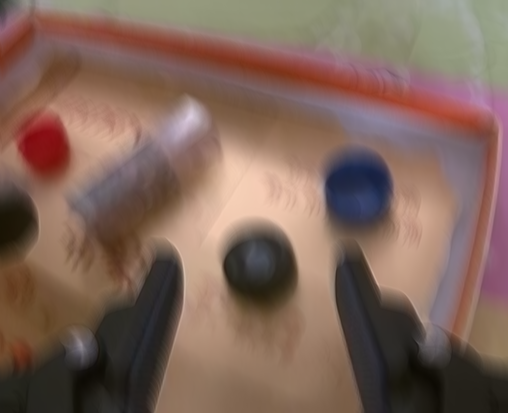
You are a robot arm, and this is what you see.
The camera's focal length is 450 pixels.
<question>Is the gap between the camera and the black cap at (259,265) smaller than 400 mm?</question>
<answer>Yes.</answer>
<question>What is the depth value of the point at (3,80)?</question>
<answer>262 mm.</answer>
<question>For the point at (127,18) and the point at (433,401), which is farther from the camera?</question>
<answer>The point at (127,18).</answer>
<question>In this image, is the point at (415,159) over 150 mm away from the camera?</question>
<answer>Yes.</answer>
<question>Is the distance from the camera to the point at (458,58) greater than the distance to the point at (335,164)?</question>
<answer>Yes.</answer>
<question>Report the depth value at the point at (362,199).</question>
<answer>194 mm.</answer>
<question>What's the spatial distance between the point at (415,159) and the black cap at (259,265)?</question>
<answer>92 mm.</answer>
